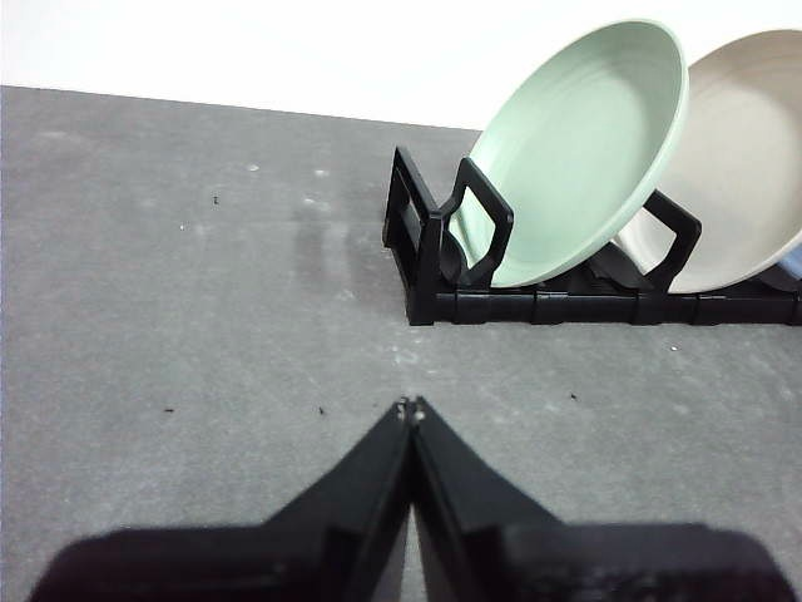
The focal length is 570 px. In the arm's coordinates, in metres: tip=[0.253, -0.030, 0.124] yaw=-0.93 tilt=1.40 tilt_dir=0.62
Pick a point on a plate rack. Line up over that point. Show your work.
Plate rack: at (550, 304)
Where the gripper would land: below the picture
Gap right in the picture ≈ 0.110 m
Gap up in the picture ≈ 0.233 m
Picture right, in the arm's axes = (cos(yaw), sin(yaw)) = (cos(-0.93), sin(-0.93)) = (0.598, -0.802)
Picture up, in the arm's axes = (-sin(yaw), cos(yaw)) = (0.802, 0.598)
Move = gap right × picture right + gap up × picture up = 0.110 × (0.598, -0.802) + 0.233 × (0.802, 0.598) = (0.253, 0.051) m
Target = tip + move = (0.253, -0.030) + (0.253, 0.051) = (0.506, 0.021) m
Length of the move = √(0.253² + 0.051²) = 0.258 m
Lined up before the move (within 0.02 m)? 0.258 ≥ 0.02, so no
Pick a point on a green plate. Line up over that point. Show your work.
Green plate: at (582, 148)
Where the gripper would land: below the picture
Gap right in the picture ≈ 0.121 m
Gap up in the picture ≈ 0.298 m
Picture right, in the arm's axes = (cos(yaw), sin(yaw)) = (cos(-0.93), sin(-0.93)) = (0.598, -0.802)
Picture up, in the arm's axes = (-sin(yaw), cos(yaw)) = (0.802, 0.598)
Move = gap right × picture right + gap up × picture up = 0.121 × (0.598, -0.802) + 0.298 × (0.802, 0.598) = (0.311, 0.081) m
Target = tip + move = (0.253, -0.030) + (0.311, 0.081) = (0.564, 0.051) m
Length of the move = √(0.311² + 0.081²) = 0.321 m
Lined up before the move (within 0.02 m)? 0.321 ≥ 0.02, so no
